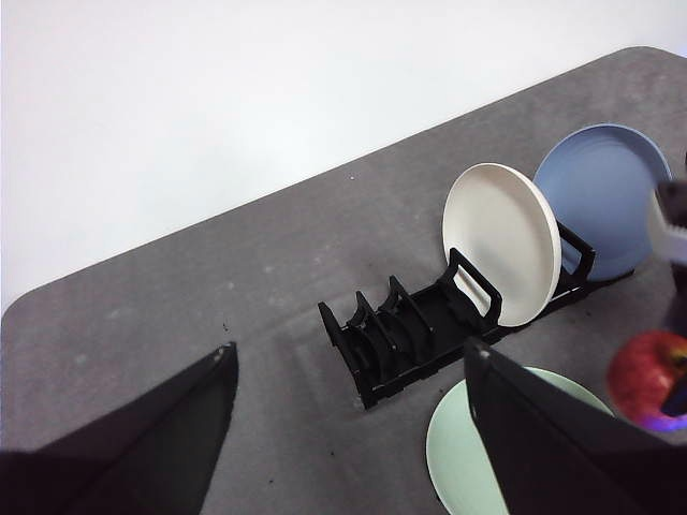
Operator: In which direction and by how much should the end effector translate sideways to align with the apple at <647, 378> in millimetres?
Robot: It's 213 mm to the right.
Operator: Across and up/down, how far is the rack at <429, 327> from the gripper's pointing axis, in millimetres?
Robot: Move 90 mm to the right and 200 mm down.
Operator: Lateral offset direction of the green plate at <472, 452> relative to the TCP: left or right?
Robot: It's right for the green plate at <472, 452>.
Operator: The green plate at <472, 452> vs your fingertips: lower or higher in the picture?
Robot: In the picture, the green plate at <472, 452> appears lower than the fingertips.
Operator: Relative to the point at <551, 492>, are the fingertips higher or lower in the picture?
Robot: In the picture, the fingertips appear higher than the point at <551, 492>.
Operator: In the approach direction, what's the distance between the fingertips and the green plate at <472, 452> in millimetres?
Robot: Around 303 mm to go.
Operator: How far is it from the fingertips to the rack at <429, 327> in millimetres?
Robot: 441 mm in a straight line.
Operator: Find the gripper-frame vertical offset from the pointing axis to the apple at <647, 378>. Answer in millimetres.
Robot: Go 132 mm down.
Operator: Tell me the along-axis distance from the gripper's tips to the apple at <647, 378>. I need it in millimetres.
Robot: Around 185 mm forward.
